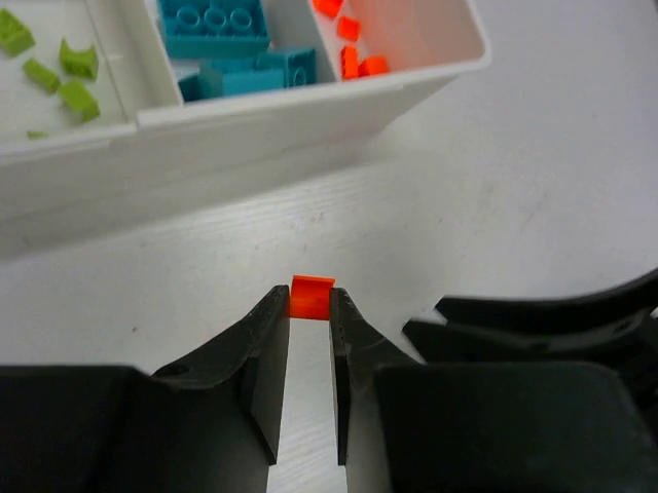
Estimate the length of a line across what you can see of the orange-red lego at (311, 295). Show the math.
Actual size ≈ 1.5 cm
Edges: (309, 318), (313, 276)
Size in pixels = √((313 − 309)² + (318 − 276)²) = 42 px
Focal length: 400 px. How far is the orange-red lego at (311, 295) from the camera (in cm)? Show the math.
Distance = focal length × actual size ÷ size in pixels = 400 × 1.5 ÷ 42 = 14.3 cm
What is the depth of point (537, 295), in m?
0.34
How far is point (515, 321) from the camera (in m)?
0.23
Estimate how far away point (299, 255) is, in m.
0.27
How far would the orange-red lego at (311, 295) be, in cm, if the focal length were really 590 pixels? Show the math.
Distance = focal length × actual size ÷ size in pixels = 590 × 1.5 ÷ 42 = 21.1 cm
